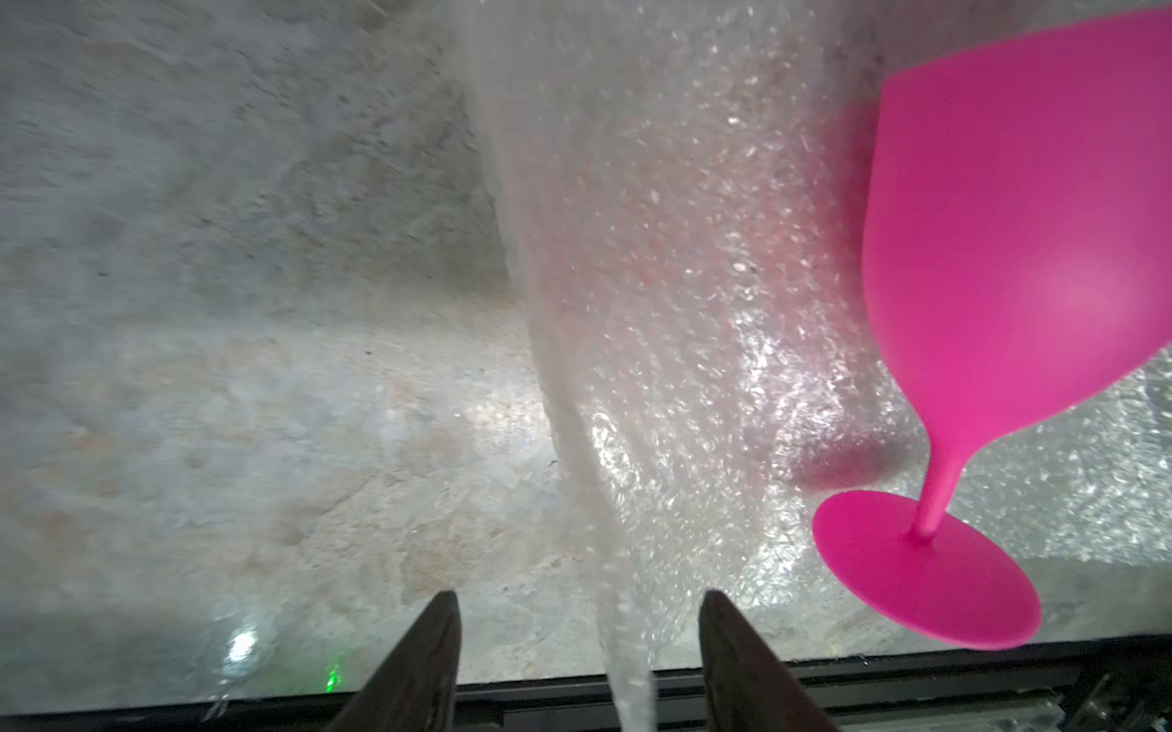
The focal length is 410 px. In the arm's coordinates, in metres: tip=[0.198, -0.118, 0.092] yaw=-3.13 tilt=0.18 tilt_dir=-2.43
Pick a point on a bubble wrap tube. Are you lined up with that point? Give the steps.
Bubble wrap tube: pixel (677, 125)
Spot straight below the gripper: (552, 423)
Offset right in the picture ≈ 0.045 m
Offset up in the picture ≈ 0.105 m
Picture right, in the arm's axes = (cos(yaw), sin(yaw)) = (cos(-3.13), sin(-3.13)) = (-1.000, -0.012)
Picture up, in the arm's axes = (-sin(yaw), cos(yaw)) = (0.012, -1.000)
Move = offset right · picture right + offset up · picture up = 0.045 · (-1.000, -0.012) + 0.105 · (0.012, -1.000) = (-0.044, -0.106) m
Goal = tip + move = (0.198, -0.118) + (-0.044, -0.106) = (0.154, -0.224) m
Length of the move = √((-0.044)² + (-0.106)²) = 0.115 m
Lined up (within 0.02 m)? 0.115 ≥ 0.02, so no
